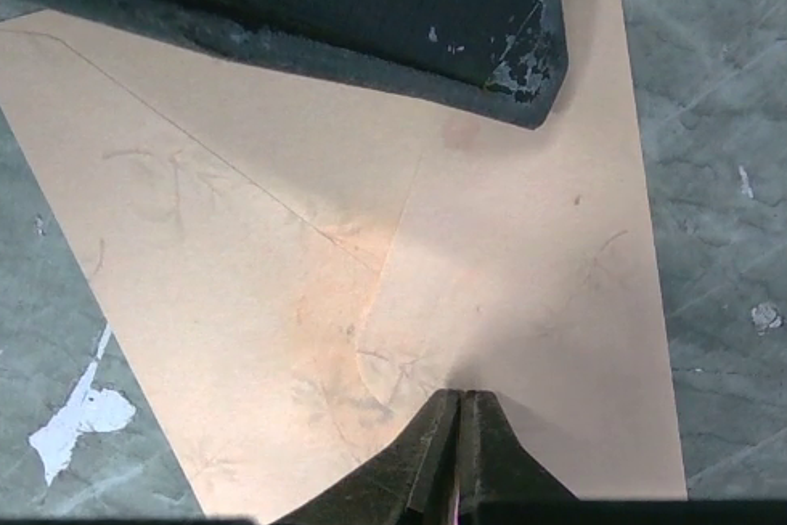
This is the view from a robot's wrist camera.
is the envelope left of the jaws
Yes
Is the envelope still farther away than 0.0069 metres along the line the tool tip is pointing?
Yes
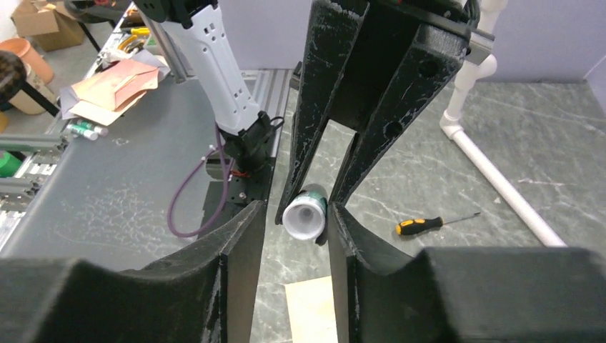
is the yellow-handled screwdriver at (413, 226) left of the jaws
No
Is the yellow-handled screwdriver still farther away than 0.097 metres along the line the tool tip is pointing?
Yes
